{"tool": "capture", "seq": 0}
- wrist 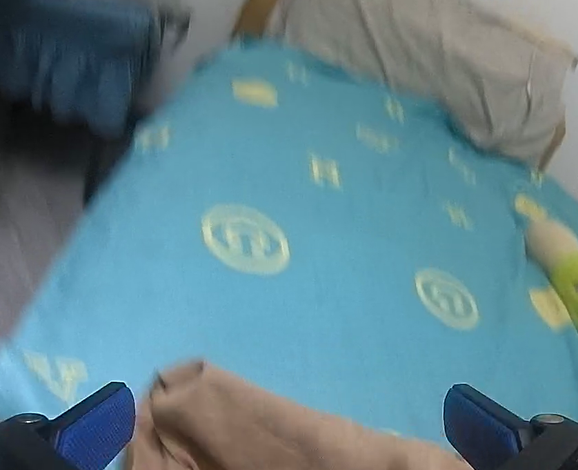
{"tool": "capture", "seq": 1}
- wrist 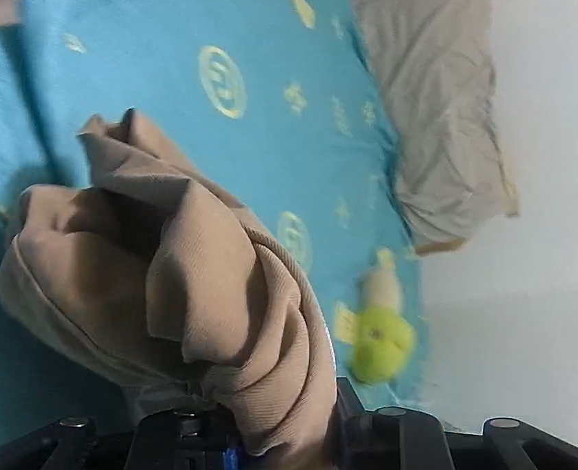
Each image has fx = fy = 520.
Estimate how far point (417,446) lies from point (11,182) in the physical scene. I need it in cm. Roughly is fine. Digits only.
24
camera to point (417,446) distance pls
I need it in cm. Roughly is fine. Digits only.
9
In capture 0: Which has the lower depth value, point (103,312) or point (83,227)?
point (103,312)
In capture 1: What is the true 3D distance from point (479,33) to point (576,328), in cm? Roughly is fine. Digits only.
85
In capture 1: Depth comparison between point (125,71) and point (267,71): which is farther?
point (267,71)
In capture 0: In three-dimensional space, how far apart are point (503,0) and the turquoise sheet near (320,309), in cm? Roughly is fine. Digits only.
105
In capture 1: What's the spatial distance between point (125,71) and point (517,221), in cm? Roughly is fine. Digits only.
129
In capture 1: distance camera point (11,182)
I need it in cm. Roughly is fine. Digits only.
24
